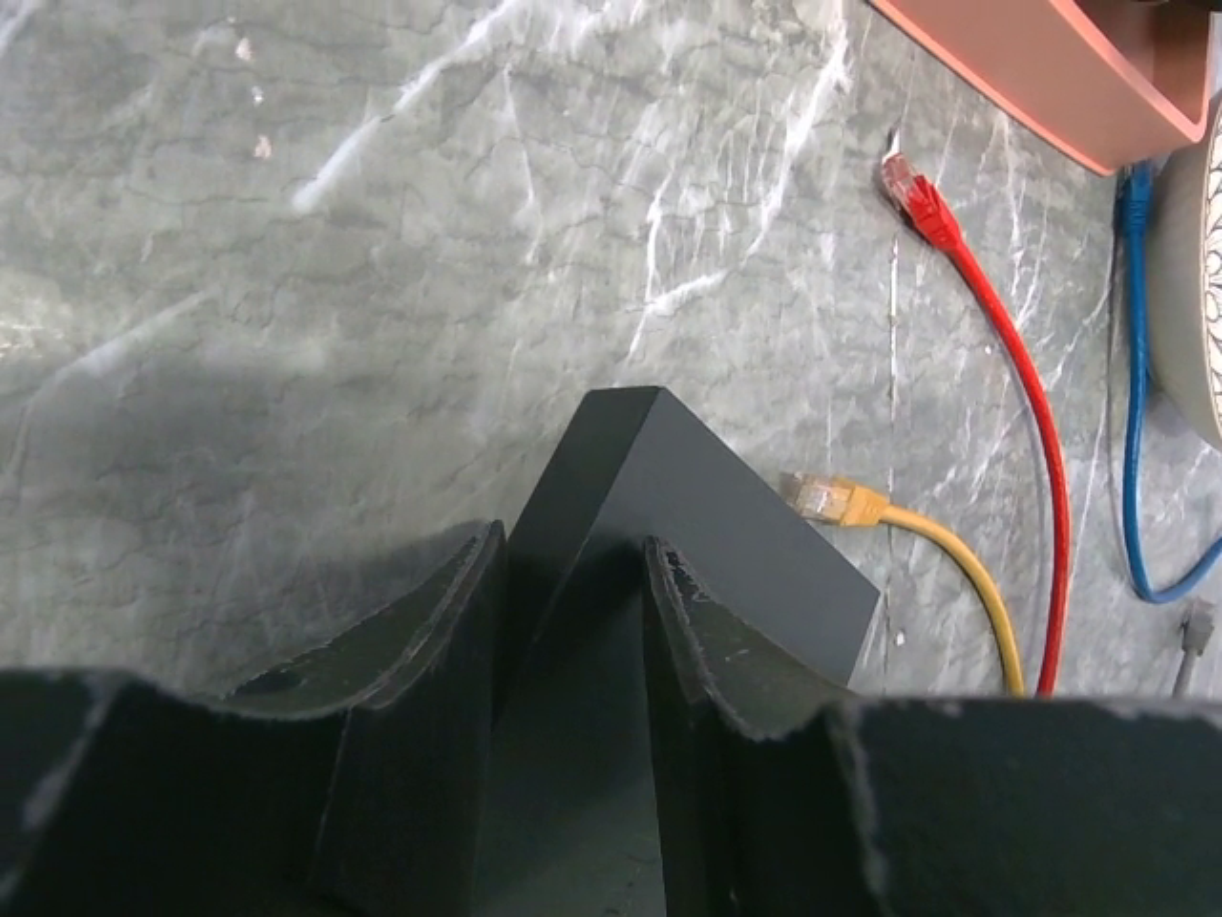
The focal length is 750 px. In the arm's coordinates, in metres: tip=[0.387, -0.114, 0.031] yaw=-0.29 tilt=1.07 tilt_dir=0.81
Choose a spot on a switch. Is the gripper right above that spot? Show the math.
Switch: pixel (707, 497)
Spot straight below the gripper: (578, 552)
Gap right in the picture ≈ 0.027 m
Gap up in the picture ≈ 0.011 m
Picture right, in the arm's axes = (cos(yaw), sin(yaw)) = (cos(-0.29), sin(-0.29)) = (0.958, -0.286)
Picture up, in the arm's axes = (-sin(yaw), cos(yaw)) = (0.286, 0.958)
Move = gap right * picture right + gap up * picture up = 0.027 * (0.958, -0.286) + 0.011 * (0.286, 0.958) = (0.029, 0.003) m
Target = tip + move = (0.387, -0.114) + (0.029, 0.003) = (0.416, -0.111) m
Distance to move = sqrt(0.029^2 + 0.003^2) = 0.029 m
Lined up (within 0.02 m)? 0.029 >= 0.02, so no
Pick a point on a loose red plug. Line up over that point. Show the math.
Loose red plug: pixel (911, 191)
Spot straight below the gripper: (578, 552)
Gap right in the picture ≈ 0.137 m
Gap up in the picture ≈ 0.110 m
Picture right, in the arm's axes = (cos(yaw), sin(yaw)) = (cos(-0.29), sin(-0.29)) = (0.958, -0.286)
Picture up, in the arm's axes = (-sin(yaw), cos(yaw)) = (0.286, 0.958)
Move = gap right * picture right + gap up * picture up = 0.137 * (0.958, -0.286) + 0.110 * (0.286, 0.958) = (0.163, 0.066) m
Target = tip + move = (0.387, -0.114) + (0.163, 0.066) = (0.550, -0.048) m
Distance to move = sqrt(0.163^2 + 0.066^2) = 0.176 m
Lined up already (within 0.02 m)? 0.176 >= 0.02, so no
